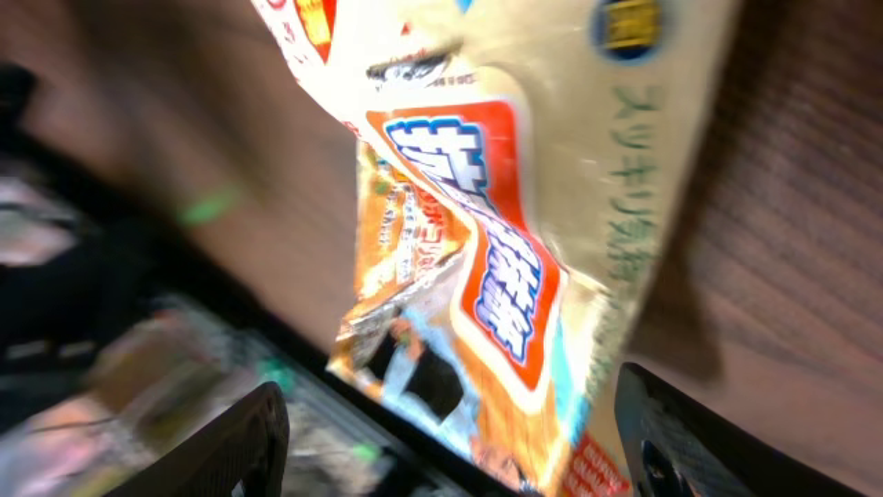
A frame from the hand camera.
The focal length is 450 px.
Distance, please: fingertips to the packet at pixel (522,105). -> 7 centimeters
